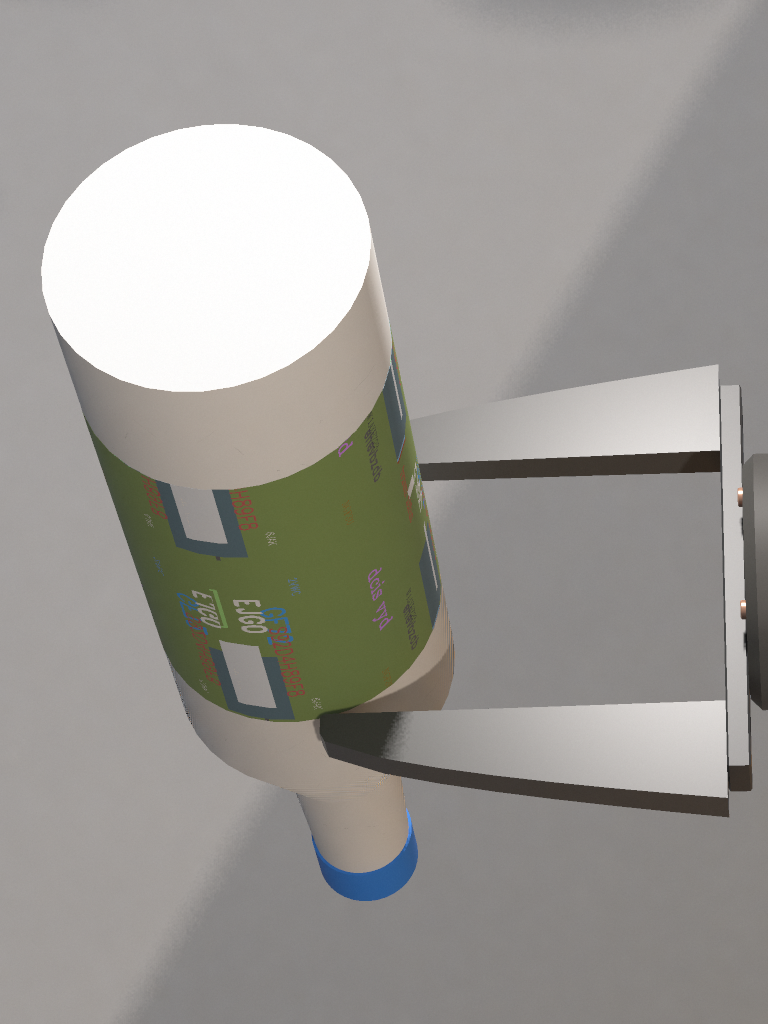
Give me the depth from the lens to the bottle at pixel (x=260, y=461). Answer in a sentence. The depth is 0.79 meters.
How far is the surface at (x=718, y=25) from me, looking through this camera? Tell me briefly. Maybe 2.10 meters.
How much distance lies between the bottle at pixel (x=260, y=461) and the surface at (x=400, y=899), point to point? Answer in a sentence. I'd say 1.31 meters.
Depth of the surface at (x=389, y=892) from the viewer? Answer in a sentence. Its depth is about 1.02 meters.
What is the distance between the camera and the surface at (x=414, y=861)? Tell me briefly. Close to 1.02 meters.
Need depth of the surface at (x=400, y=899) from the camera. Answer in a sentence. I'd estimate 2.07 meters.
